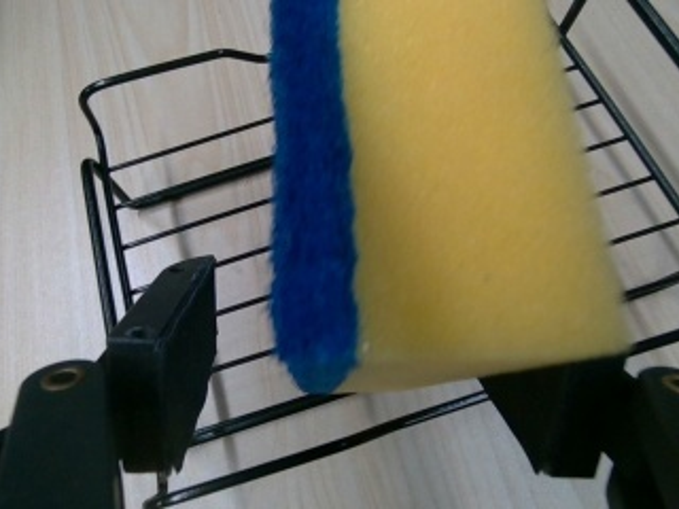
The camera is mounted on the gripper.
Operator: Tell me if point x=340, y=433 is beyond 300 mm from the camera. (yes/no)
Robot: No.
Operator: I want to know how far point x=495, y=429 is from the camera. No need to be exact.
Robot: Approximately 176 mm.
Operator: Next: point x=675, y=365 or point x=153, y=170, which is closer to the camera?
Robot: Point x=675, y=365.
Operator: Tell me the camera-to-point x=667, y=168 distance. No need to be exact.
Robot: Approximately 214 mm.
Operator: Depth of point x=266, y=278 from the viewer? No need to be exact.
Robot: Approximately 197 mm.
